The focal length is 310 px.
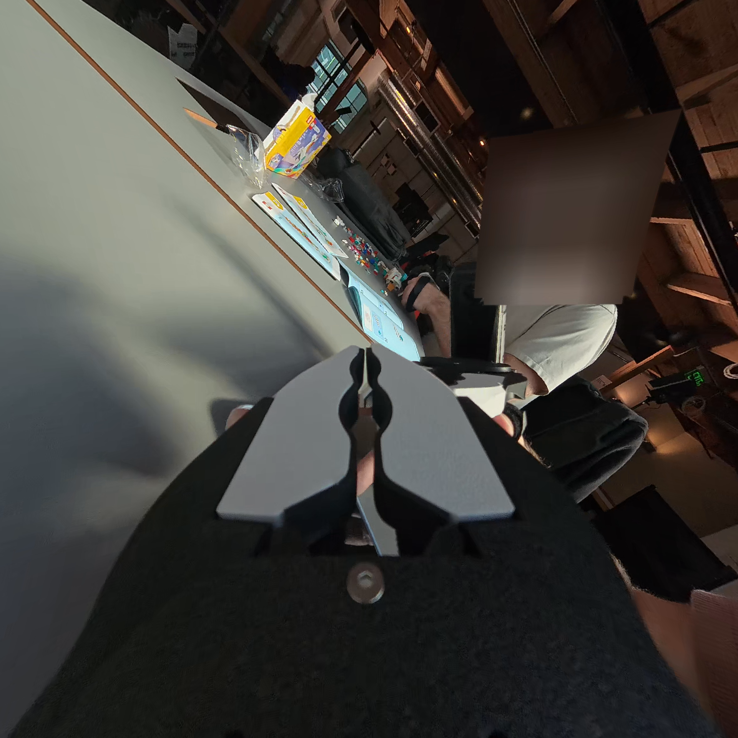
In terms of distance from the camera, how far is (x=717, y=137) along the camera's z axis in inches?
112.76

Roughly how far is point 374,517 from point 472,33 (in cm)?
533.9

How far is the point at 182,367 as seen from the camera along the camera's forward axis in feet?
0.574

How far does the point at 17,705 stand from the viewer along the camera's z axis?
75mm

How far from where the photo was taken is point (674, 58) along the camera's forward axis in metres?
2.712

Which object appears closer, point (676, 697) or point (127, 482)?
point (676, 697)

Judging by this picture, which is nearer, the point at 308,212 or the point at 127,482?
the point at 127,482

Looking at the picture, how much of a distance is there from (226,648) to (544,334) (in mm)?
811

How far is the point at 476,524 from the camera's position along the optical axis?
0.204ft

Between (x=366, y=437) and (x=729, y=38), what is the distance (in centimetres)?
421.6

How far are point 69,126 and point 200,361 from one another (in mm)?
223

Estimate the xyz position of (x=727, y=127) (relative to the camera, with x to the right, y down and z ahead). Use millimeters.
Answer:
(3158, -2123, 2725)

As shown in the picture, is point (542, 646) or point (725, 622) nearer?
point (542, 646)

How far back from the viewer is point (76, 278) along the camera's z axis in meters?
0.158

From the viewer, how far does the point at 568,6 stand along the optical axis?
2.865 meters

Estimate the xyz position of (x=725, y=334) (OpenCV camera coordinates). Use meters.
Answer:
(5.224, -0.510, 4.537)

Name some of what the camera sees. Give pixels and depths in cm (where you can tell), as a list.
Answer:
- clear plastic bag (247, 155)
- white shirt (559, 343): 69.5 cm
- yellow lego box (297, 143): 66.8 cm
- grey table (100, 239): 18.7 cm

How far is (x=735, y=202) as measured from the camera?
3009 millimetres
